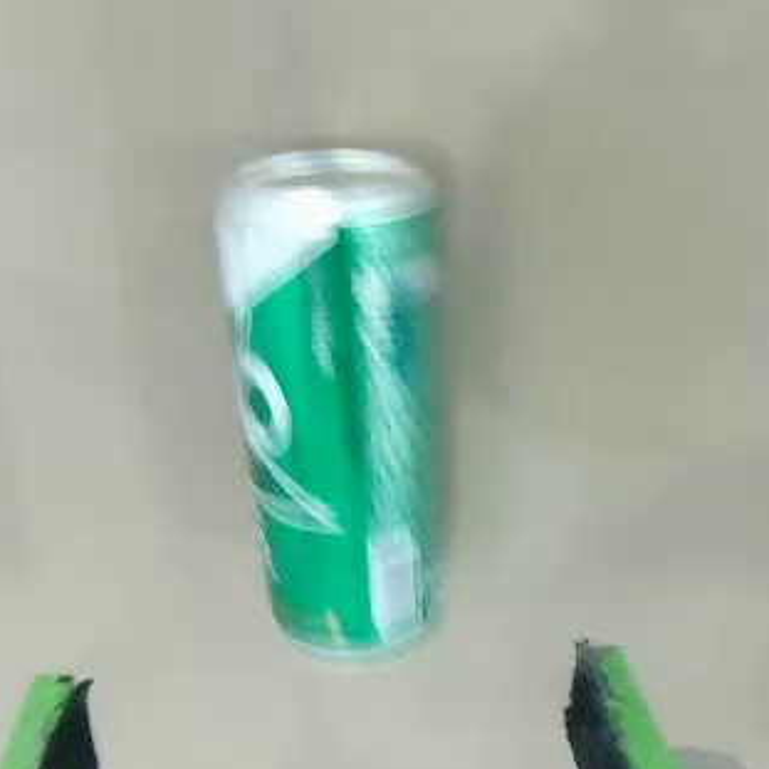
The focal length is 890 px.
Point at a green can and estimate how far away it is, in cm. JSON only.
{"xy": [327, 228], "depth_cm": 18.6}
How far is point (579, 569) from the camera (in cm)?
28.0
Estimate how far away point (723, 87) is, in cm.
19.7
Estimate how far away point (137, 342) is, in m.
0.267
